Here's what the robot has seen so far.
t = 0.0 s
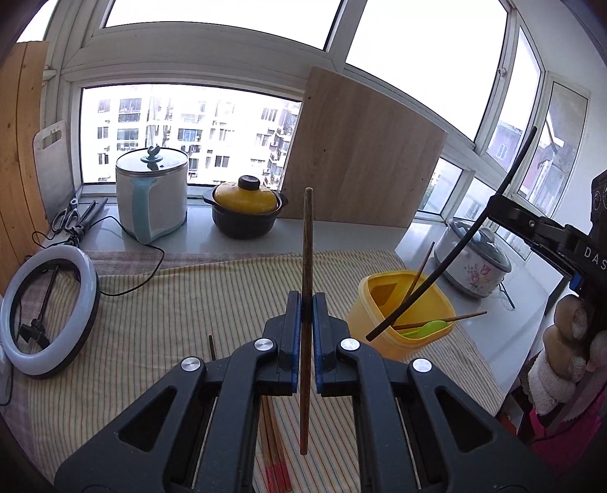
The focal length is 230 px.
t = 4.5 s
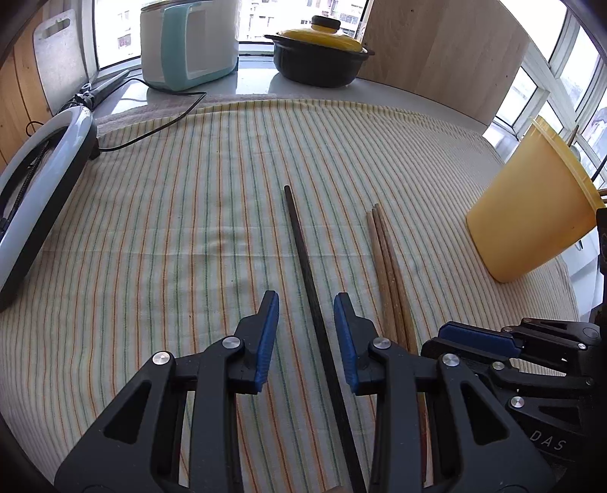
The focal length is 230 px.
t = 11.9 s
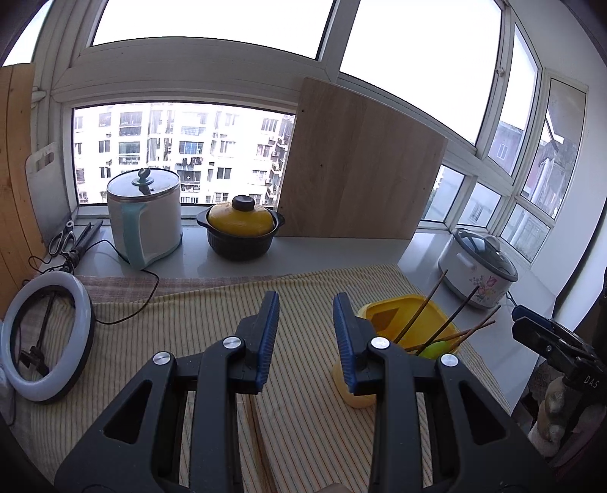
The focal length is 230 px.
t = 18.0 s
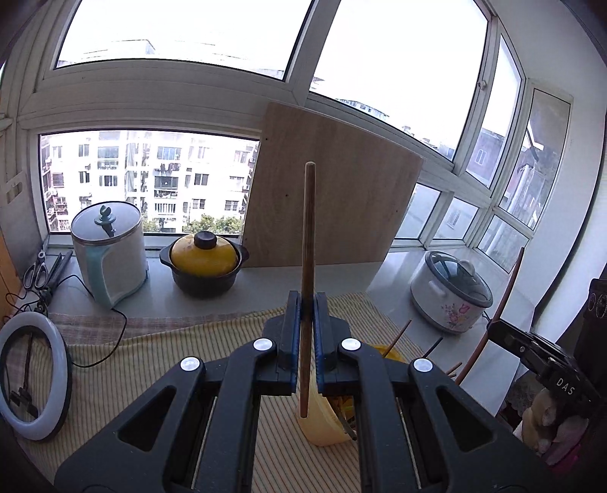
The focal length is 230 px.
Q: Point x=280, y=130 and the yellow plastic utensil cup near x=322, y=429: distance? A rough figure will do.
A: Straight line: 21in.
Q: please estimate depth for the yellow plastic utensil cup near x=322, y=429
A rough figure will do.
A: I'd estimate 9in.
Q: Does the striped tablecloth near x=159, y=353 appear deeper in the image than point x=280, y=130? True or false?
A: false
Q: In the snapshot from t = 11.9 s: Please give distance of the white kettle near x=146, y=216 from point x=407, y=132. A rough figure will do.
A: That's roughly 27in.
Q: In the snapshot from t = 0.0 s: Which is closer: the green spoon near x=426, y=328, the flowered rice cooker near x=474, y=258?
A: That would be the green spoon.
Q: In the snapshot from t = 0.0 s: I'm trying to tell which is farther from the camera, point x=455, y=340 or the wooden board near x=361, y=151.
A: My answer is the wooden board near x=361, y=151.
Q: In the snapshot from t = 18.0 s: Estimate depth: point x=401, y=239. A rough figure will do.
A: It's roughly 43in from the lens.
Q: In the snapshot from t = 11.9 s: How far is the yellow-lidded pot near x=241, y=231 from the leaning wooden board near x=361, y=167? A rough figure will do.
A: My estimate is 14in.
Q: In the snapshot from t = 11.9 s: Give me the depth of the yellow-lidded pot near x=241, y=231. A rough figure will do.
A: I'd estimate 18in.
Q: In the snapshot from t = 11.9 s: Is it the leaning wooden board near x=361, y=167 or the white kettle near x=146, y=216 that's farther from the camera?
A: The leaning wooden board is further away.
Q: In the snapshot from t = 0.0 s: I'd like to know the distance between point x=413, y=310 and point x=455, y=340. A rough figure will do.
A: Looks like 9in.
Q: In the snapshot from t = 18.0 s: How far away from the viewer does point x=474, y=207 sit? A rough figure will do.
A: That's 56in.
